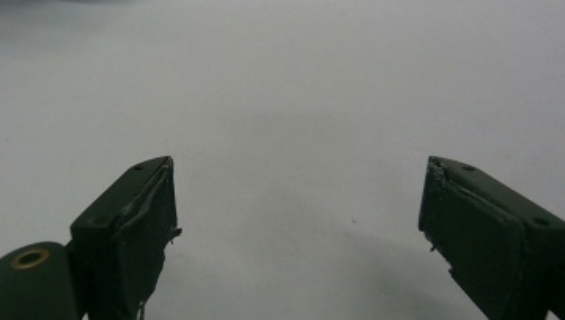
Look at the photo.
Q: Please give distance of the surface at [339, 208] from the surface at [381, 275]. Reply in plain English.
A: Approximately 2.9 centimetres.
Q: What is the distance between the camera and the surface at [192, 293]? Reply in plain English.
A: Its depth is about 12.0 centimetres.
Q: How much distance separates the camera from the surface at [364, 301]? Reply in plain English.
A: Somewhere near 11.8 centimetres.
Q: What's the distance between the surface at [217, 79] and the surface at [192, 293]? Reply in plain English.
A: The distance is about 11.2 centimetres.
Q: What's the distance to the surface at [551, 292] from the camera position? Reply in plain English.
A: Around 6.6 centimetres.
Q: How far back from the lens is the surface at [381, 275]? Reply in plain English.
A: The depth is 12.3 centimetres.
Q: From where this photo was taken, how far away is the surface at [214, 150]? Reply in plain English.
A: That's 15.7 centimetres.
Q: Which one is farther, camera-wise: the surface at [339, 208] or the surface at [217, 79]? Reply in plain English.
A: the surface at [217, 79]
